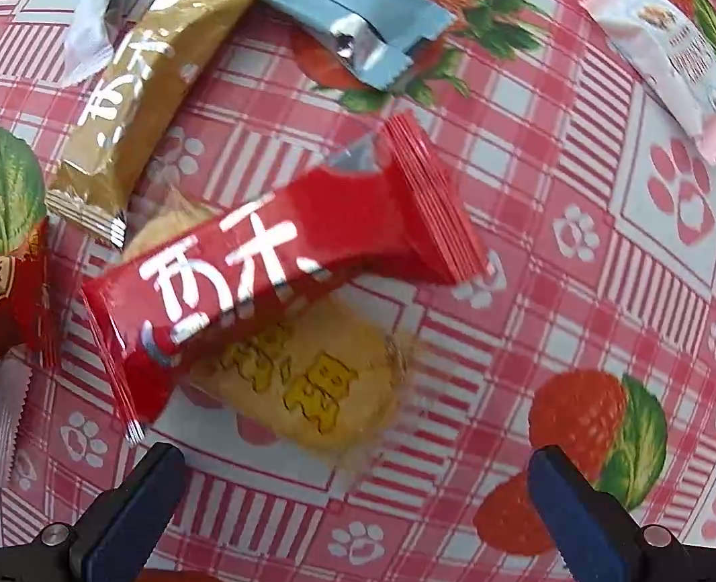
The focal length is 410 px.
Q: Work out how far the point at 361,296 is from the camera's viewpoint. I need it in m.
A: Approx. 0.105 m.
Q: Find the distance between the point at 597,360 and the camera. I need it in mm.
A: Approx. 114 mm.
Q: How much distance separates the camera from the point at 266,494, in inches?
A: Approx. 4.1 in.
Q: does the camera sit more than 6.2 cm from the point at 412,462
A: Yes.
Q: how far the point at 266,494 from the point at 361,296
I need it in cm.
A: Approx. 6.2 cm.
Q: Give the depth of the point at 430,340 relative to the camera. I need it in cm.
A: Approx. 10.8 cm.
